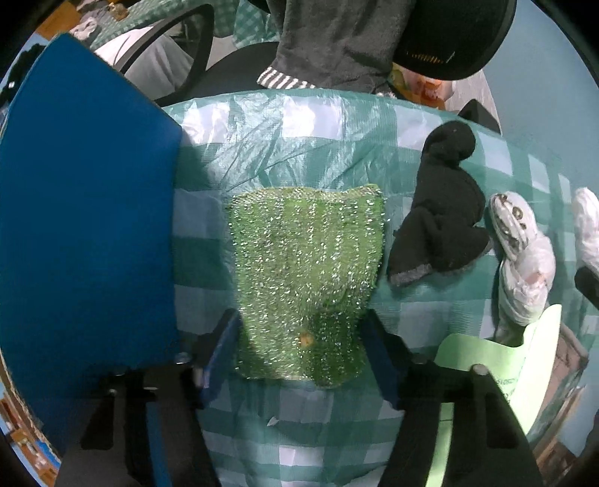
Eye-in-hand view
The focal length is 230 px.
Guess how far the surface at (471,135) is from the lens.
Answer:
about 0.080m
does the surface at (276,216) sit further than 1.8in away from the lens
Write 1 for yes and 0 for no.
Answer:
1
